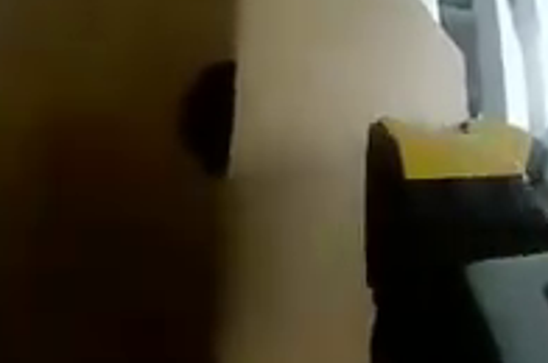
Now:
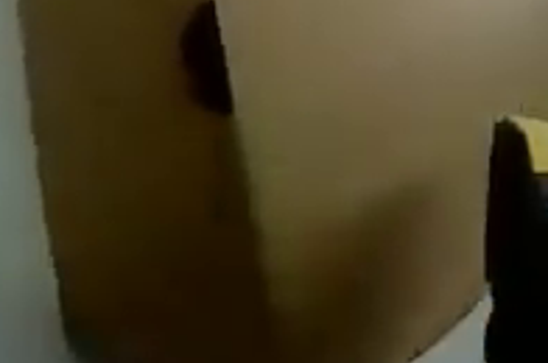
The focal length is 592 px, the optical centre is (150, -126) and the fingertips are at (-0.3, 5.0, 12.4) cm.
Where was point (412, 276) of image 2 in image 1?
[306, 360]
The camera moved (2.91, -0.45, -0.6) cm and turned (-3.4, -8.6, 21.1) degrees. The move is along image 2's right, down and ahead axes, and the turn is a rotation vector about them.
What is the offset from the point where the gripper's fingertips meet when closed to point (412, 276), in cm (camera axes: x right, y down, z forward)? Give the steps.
In image 1: (306, 360)
Lens distortion: too large to triangulate
Depth by eye ≈ 10.0 cm
Right of the camera ≈ 5.9 cm
Down from the camera ≈ 9.0 cm
Offset = (right, down, depth) - fingertips = (5.9, 9.0, 10.0) - (-0.3, 5.0, 12.4) = (6.2, 4.0, -2.4) cm
Would closing now pinch that exact spot? no
